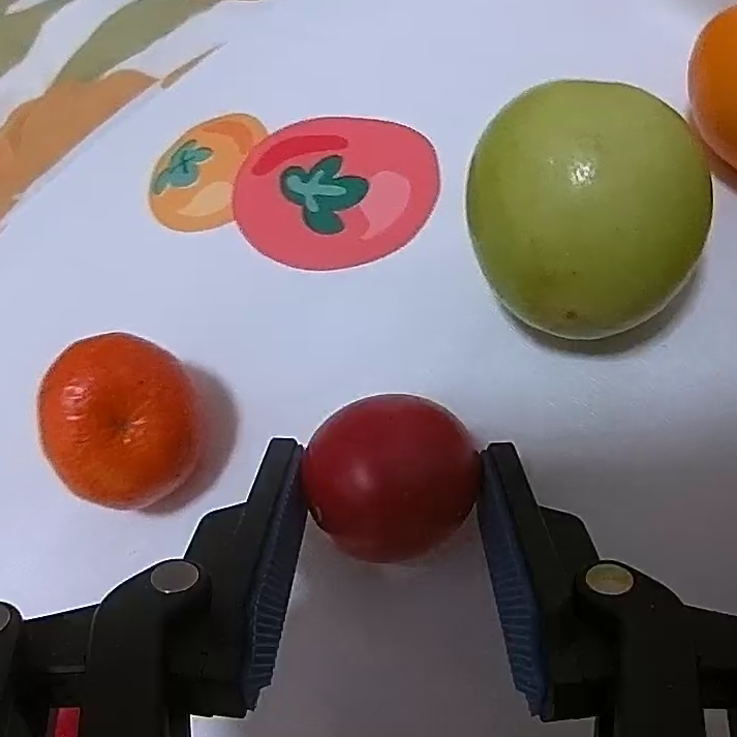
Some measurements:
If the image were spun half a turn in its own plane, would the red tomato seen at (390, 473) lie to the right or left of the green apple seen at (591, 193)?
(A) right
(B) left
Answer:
A
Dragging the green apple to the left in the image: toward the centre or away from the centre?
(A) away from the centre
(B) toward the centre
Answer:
B
